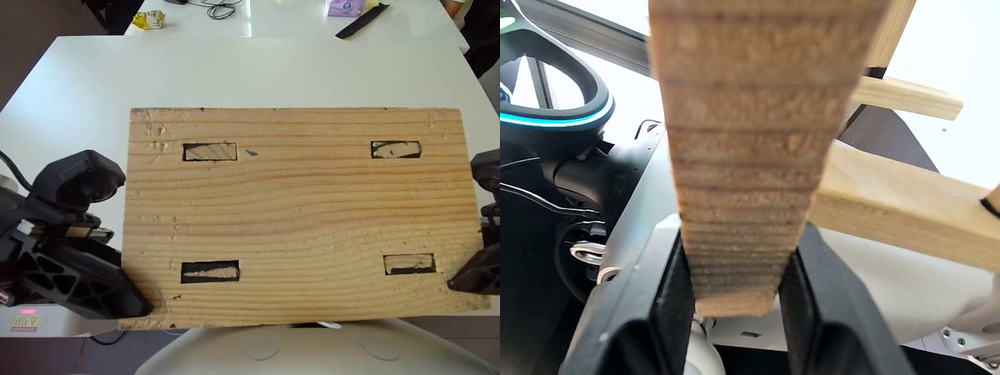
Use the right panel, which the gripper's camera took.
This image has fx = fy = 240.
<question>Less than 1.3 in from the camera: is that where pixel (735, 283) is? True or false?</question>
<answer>false</answer>
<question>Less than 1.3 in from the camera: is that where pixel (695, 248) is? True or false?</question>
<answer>false</answer>
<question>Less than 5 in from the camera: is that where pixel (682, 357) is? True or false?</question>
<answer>true</answer>
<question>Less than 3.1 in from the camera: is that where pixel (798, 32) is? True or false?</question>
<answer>true</answer>
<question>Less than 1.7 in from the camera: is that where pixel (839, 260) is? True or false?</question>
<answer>false</answer>
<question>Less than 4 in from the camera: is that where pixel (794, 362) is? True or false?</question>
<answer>true</answer>
